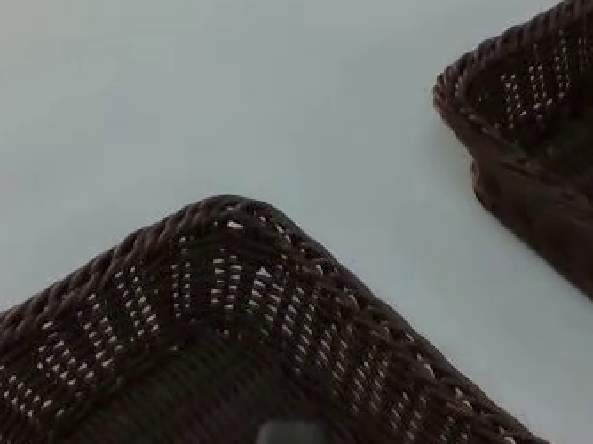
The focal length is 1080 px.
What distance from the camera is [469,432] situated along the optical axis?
45.0 centimetres

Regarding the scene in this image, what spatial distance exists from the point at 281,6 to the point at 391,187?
0.570 feet

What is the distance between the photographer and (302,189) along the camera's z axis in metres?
0.609

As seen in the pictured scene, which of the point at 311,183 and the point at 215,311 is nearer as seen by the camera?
the point at 215,311

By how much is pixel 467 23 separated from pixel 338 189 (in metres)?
0.178

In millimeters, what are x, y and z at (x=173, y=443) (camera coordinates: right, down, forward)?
(-55, 99, 484)

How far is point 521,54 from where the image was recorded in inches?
23.32

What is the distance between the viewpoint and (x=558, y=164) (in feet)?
2.006

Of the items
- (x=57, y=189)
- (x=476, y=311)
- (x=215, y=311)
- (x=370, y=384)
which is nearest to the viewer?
(x=370, y=384)

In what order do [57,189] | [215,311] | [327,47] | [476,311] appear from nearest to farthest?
[215,311]
[476,311]
[57,189]
[327,47]

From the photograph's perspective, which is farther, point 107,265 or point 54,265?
point 54,265

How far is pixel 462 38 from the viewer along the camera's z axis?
707 millimetres

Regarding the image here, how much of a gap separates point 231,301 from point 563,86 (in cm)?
24.1

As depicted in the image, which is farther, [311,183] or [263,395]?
[311,183]

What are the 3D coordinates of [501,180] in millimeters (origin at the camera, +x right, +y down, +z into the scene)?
(101, -21, 540)

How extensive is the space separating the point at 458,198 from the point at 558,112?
0.080 metres

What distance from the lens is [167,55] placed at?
2.226 feet

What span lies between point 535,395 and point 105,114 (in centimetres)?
29.3

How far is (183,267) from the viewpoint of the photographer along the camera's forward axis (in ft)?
1.678

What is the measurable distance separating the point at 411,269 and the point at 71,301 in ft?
0.624

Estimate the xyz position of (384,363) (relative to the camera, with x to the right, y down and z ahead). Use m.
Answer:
(0.038, 0.062, 0.475)

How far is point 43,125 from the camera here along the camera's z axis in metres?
0.630

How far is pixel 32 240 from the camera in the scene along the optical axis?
572mm
